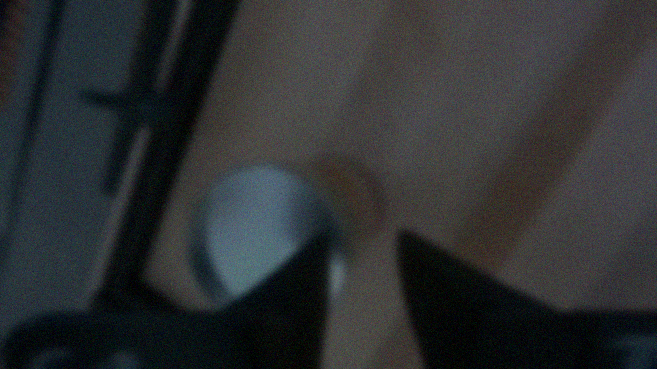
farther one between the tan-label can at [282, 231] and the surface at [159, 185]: the surface at [159, 185]
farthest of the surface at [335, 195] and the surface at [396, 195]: the surface at [396, 195]
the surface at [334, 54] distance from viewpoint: 21.1cm
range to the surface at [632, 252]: 17.5cm
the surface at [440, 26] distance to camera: 19.2cm
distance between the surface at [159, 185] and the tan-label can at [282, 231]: 16.3cm
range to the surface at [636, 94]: 16.8cm
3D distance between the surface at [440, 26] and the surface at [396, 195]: 10.3cm
